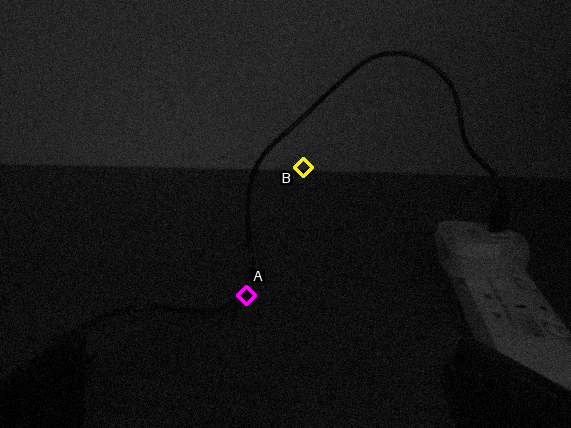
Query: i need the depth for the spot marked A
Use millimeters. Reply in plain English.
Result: Looking through the camera, the spot marked A is about 367 mm away.
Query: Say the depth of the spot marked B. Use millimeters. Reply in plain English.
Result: From the lens, the spot marked B is about 625 mm away.
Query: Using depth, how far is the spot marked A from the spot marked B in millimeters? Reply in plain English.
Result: Taking depth into account, the spot marked A and the spot marked B are 307 mm apart.
